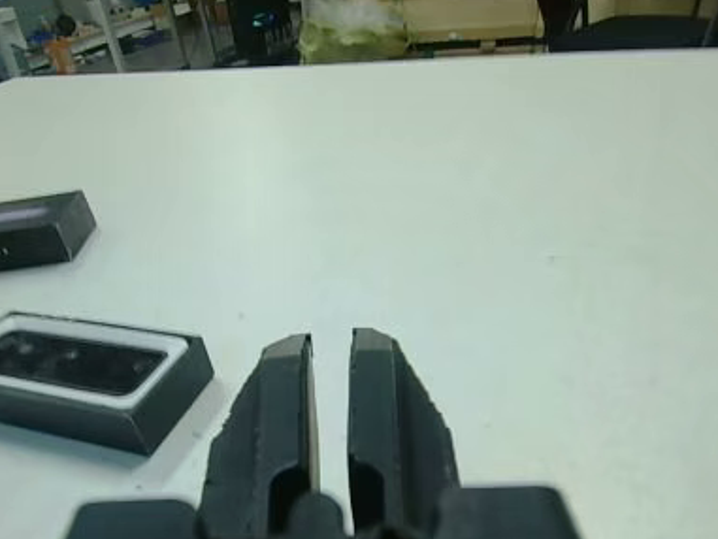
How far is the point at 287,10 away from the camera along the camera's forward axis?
3.929 meters

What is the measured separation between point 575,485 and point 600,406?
38 mm

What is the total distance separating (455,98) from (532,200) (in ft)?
0.717

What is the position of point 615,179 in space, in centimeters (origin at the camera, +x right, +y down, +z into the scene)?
(15.2, -5.2, 35.6)

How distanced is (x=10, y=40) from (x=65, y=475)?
4.333 m

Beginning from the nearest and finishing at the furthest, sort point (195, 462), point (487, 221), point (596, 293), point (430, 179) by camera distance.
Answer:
point (195, 462)
point (596, 293)
point (487, 221)
point (430, 179)

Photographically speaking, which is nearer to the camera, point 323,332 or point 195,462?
point 195,462

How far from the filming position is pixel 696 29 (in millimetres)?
1941

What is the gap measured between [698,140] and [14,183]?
524 millimetres

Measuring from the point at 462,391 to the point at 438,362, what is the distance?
0.019m

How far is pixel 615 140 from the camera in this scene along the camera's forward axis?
0.411 metres

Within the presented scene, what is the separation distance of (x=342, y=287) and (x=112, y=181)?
0.267 meters

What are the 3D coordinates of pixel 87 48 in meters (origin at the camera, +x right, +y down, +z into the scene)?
(-1.896, -1.525, 4.133)

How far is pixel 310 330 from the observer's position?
0.256 meters

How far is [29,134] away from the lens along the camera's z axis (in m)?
0.613

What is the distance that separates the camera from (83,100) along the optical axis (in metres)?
0.717

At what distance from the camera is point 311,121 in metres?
0.534

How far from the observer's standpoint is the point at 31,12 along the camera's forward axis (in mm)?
4314

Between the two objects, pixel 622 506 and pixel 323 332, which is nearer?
pixel 622 506

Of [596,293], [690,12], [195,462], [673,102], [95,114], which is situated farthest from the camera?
[690,12]

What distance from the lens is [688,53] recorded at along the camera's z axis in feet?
1.857

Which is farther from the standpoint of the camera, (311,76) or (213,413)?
(311,76)

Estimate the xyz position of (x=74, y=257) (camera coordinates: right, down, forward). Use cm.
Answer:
(-17.8, -0.8, 34.8)
